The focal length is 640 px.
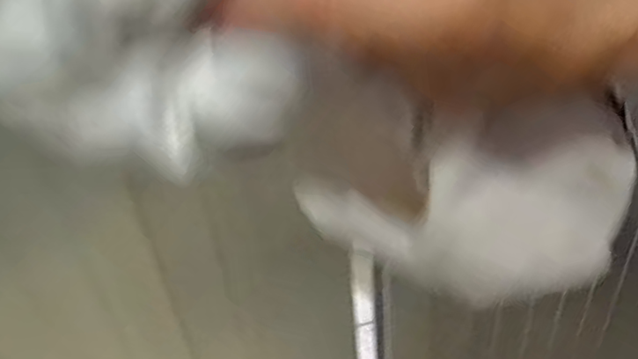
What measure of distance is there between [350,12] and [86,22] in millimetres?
65

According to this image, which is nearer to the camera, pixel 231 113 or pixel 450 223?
pixel 231 113

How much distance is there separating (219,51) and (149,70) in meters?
0.019

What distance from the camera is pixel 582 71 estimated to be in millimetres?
184

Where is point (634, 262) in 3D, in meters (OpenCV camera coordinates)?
(0.448, 0.120, 0.872)

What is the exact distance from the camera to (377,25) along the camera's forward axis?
0.165m

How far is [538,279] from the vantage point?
0.791ft

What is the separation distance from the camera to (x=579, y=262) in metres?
0.246

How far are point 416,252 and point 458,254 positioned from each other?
16 mm

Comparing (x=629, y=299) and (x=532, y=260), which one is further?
(x=629, y=299)

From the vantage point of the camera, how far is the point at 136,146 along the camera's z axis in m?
0.191

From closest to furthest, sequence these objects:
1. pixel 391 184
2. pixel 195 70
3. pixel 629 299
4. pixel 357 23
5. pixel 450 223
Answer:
pixel 357 23
pixel 195 70
pixel 450 223
pixel 391 184
pixel 629 299

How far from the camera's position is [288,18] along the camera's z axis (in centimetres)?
17.3

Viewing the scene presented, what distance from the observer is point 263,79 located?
19.2 cm

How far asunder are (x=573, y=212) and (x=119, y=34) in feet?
0.568

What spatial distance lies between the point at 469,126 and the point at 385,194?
0.053 meters

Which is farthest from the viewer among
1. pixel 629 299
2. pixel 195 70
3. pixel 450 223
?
pixel 629 299

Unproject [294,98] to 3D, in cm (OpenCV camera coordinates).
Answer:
(-0.7, -2.5, 19.5)

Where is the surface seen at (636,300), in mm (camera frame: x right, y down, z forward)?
(458, 177, 891)

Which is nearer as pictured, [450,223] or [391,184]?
[450,223]

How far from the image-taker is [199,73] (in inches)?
7.41

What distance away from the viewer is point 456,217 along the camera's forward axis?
0.741 ft
